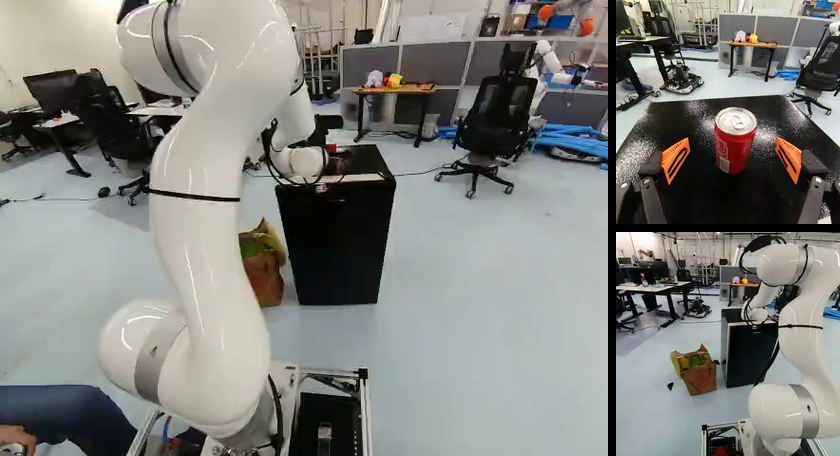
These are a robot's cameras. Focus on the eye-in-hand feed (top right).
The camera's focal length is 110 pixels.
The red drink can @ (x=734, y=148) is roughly 2.0 inches across.
